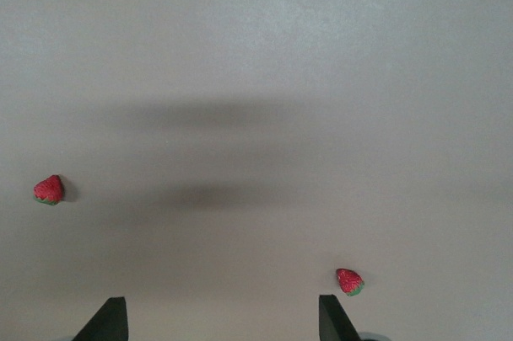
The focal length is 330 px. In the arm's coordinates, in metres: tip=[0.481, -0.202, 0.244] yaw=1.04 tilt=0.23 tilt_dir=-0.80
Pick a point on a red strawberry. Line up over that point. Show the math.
Red strawberry: pixel (49, 191)
Spot straight below the gripper: (246, 163)
Error right in the picture: about -0.244 m
Error up in the picture: about -0.032 m
Picture right, in the arm's axes = (cos(yaw), sin(yaw)) = (cos(1.04), sin(1.04)) = (0.506, 0.862)
Picture up, in the arm's axes = (-sin(yaw), cos(yaw)) = (-0.862, 0.506)
Move = error right * picture right + error up * picture up = -0.244 * (0.506, 0.862) + (-0.032) * (-0.862, 0.506) = (-0.096, -0.227) m
Target = tip + move = (0.481, -0.202) + (-0.096, -0.227) = (0.385, -0.429) m
Length of the move = sqrt((-0.096)^2 + (-0.227)^2) = 0.246 m
Already lined up (within 0.02 m)? 0.246 >= 0.02, so no
